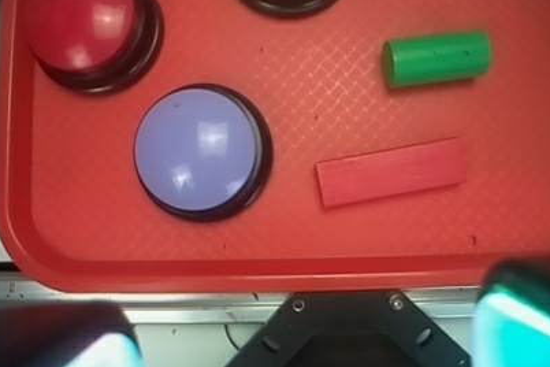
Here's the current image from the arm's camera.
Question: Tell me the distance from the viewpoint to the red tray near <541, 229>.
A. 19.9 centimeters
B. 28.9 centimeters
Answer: B

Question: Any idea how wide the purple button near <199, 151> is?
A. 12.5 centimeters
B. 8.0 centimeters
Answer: B

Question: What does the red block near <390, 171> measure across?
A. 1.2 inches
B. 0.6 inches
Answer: A

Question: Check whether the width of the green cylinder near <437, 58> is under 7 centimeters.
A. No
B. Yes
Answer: B

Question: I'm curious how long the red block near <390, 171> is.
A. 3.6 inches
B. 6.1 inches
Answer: A

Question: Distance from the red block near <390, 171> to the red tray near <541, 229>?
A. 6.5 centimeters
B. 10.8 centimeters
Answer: B

